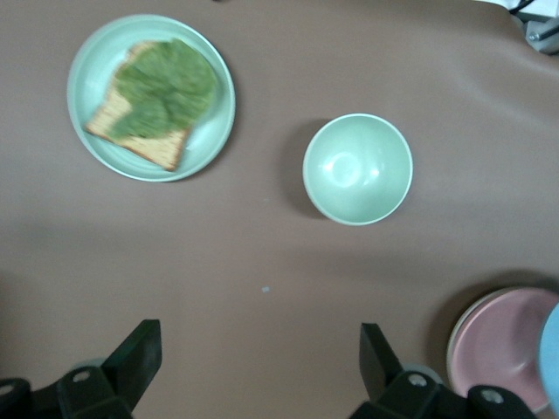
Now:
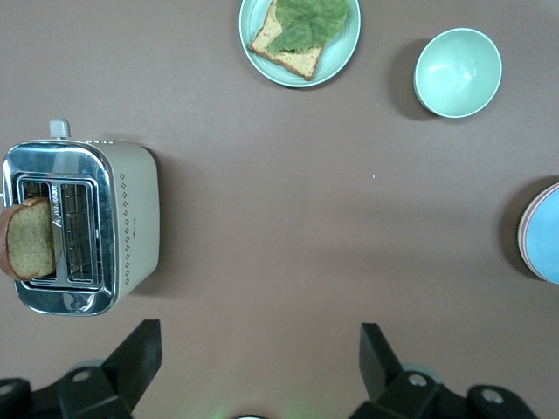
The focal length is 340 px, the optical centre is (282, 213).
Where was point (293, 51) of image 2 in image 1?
[142, 137]
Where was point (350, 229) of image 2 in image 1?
[239, 357]
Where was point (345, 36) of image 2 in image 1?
[218, 115]
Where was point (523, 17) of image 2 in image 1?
[436, 98]
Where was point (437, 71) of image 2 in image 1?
[336, 161]
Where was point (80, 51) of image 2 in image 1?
out of view
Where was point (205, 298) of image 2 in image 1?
out of view
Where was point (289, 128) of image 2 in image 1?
[150, 231]
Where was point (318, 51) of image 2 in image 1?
[180, 135]
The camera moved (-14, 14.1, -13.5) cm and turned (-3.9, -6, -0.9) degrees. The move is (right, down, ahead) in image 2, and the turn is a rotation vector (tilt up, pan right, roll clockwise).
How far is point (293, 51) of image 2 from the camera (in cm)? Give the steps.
Match in image 1: (142, 137)
Lens distortion: small
With the camera's turn undone = (142, 137) rotated by (3.9, 6, 0.9) degrees = (181, 114)
Shift in x = 181 - 293 = -112 px
Pixels from centre = 181 - 282 = -101 px
Depth = (focal length × move right - pixels from centre × move ahead) / shift = (340 × (-14) - (-101) × (-13.5)) / (-112) = (-4760 - 1363.5) / (-112) = -6123.5 / (-112) = 54.7 cm
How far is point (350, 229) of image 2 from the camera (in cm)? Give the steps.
Match in image 1: (239, 357)
Lens distortion: small
With the camera's turn undone = (239, 357) rotated by (3.9, 6, 0.9) degrees = (273, 329)
Shift in y = 329 - 229 = 100 px
Pixels from centre = 329 - 213 = 116 px
Depth = (focal length × move down - pixels from centre × move ahead) / shift = (340 × 14.1 - 116 × (-13.5)) / 100 = (4794 - (-1566)) / 100 = 6360 / 100 = 63.6 cm
